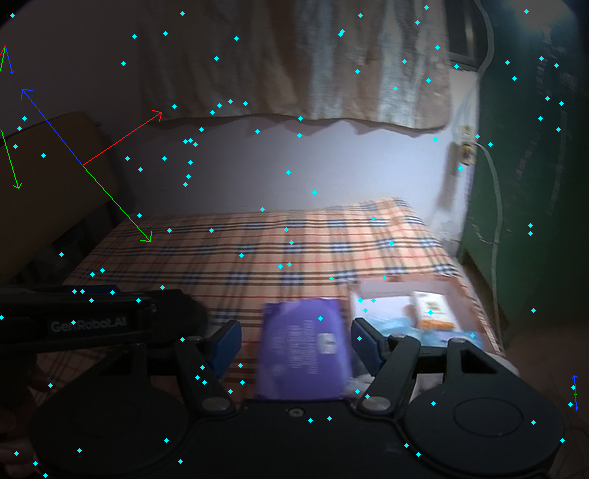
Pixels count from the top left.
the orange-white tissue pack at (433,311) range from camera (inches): 13.9
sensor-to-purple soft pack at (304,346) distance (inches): 10.9
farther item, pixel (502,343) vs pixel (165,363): pixel (502,343)
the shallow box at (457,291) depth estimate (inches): 15.5
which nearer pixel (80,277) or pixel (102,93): pixel (80,277)
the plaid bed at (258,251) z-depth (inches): 22.4
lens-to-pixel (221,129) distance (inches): 39.8
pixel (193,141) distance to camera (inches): 41.0
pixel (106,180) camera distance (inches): 36.5
